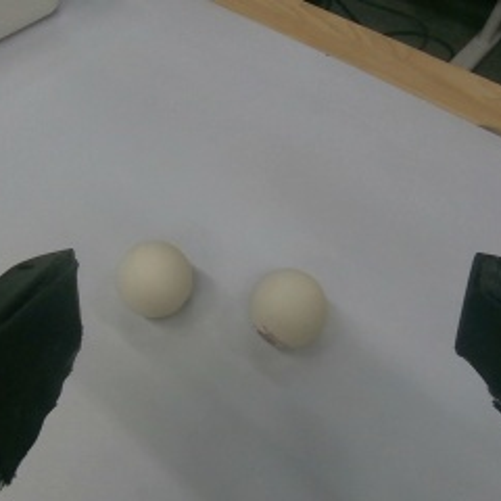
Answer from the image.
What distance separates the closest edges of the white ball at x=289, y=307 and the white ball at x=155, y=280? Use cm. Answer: around 3 cm
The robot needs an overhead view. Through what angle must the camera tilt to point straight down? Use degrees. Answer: around 34°
